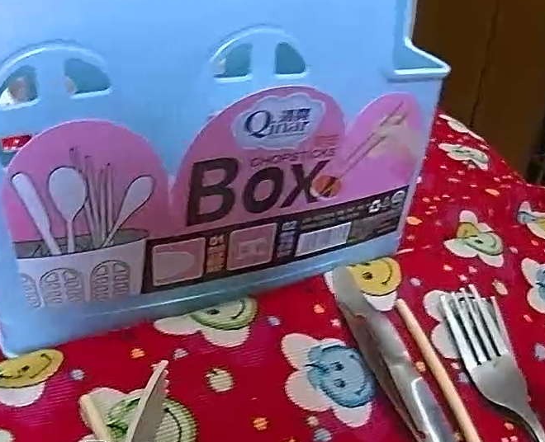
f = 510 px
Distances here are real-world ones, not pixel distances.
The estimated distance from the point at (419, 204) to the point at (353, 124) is 149 millimeters.
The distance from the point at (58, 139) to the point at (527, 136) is 973 millimeters.
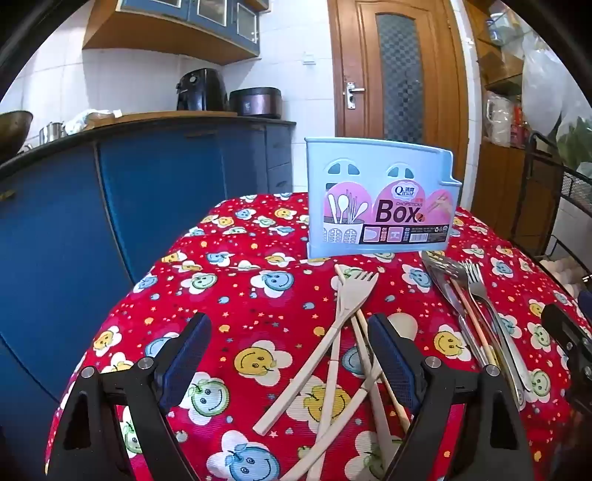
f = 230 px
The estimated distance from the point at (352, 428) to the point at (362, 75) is 1528 millimeters.
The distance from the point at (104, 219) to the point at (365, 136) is 1355 millimeters.
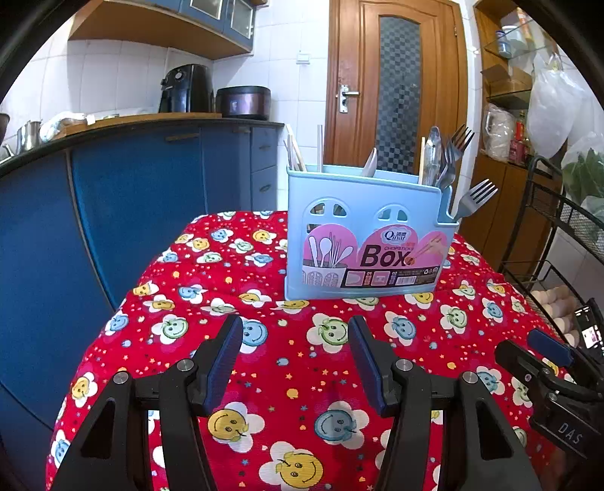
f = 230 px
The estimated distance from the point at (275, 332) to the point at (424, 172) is 243 millimeters.
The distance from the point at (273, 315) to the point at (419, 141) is 1384 millimeters.
